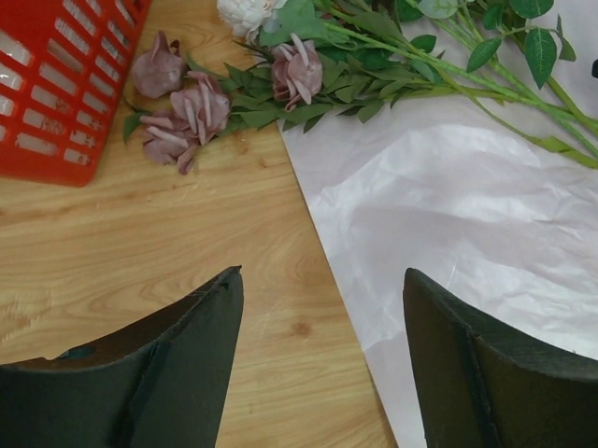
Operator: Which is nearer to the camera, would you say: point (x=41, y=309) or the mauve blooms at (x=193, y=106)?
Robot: The mauve blooms at (x=193, y=106) is closer to the camera.
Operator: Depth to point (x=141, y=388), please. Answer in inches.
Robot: 2.7in, roughly.
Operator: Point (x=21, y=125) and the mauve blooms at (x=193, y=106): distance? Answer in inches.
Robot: Estimated: 4.1in.
